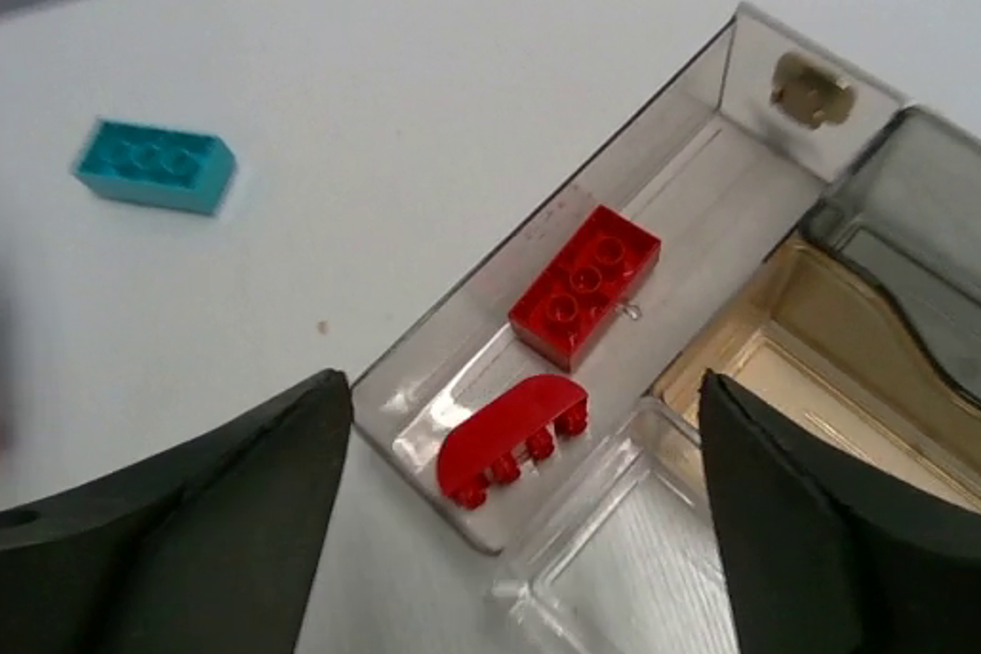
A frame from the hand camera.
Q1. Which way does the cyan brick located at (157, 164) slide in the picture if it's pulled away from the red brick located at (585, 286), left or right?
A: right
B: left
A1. B

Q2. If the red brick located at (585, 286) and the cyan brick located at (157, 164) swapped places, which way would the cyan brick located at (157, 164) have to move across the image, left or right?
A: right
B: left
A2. A

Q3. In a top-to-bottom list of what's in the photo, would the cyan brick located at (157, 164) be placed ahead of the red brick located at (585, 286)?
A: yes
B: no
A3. A

